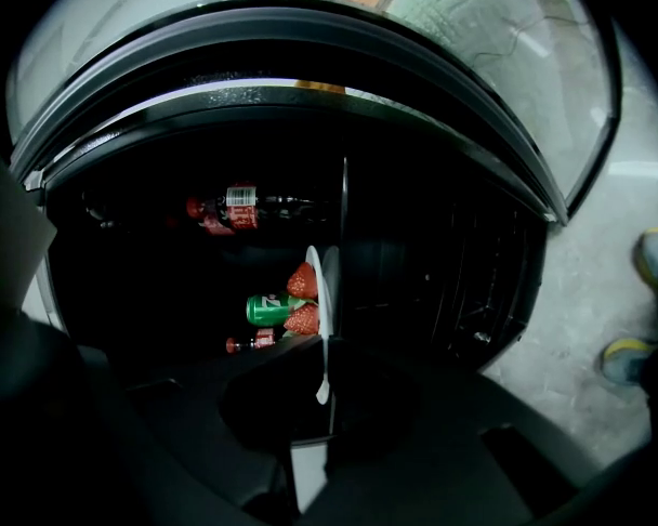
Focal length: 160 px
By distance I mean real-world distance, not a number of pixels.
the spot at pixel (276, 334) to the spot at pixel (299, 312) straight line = 13.7 centimeters
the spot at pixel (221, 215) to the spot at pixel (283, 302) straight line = 17.9 centimeters
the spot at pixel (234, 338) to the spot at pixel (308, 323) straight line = 20.3 centimeters
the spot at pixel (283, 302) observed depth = 28.6 centimeters
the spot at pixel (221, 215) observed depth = 16.7 centimeters
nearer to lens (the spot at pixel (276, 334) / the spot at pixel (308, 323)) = the spot at pixel (308, 323)
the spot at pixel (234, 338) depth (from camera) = 27.0 centimeters
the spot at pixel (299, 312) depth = 17.4 centimeters
